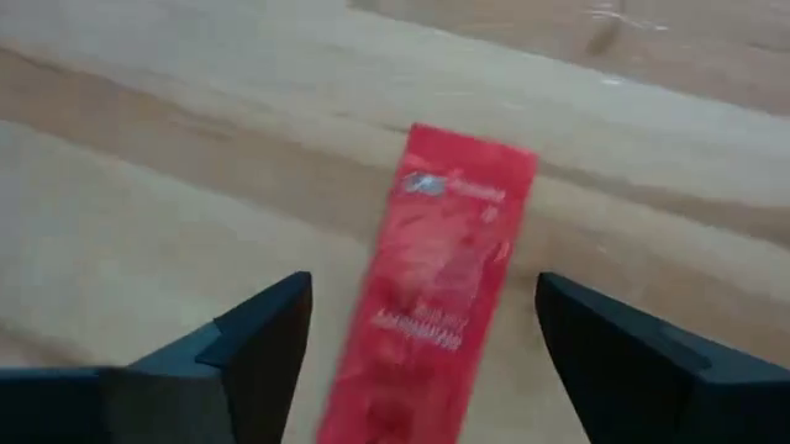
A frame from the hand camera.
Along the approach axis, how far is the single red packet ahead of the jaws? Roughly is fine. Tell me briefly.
Still 3 centimetres.
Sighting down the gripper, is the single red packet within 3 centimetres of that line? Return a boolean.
True
